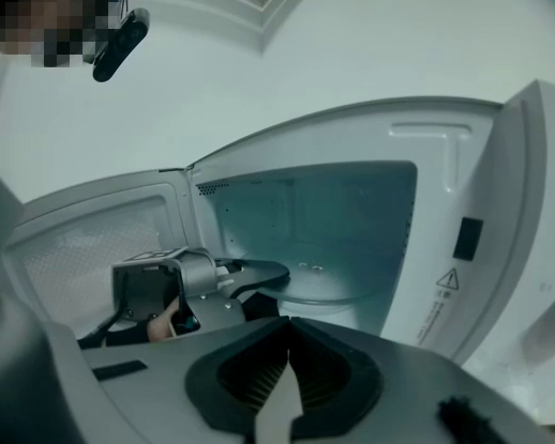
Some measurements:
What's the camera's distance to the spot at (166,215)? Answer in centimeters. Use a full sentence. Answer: The distance between the lens and the spot at (166,215) is 22.9 centimeters.
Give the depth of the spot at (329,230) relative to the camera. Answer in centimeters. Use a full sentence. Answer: The spot at (329,230) has a depth from the camera of 38.6 centimeters.
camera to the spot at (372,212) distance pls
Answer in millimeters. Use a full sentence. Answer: Relative to the camera, the spot at (372,212) sits at a depth of 299 millimeters.
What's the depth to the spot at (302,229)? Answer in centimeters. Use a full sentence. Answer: The z-distance from the camera to the spot at (302,229) is 44.5 centimeters.
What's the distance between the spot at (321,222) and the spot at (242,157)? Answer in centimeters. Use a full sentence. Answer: Measured point to point, the spot at (321,222) and the spot at (242,157) are 29.3 centimeters apart.
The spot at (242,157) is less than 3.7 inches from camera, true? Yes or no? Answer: No.
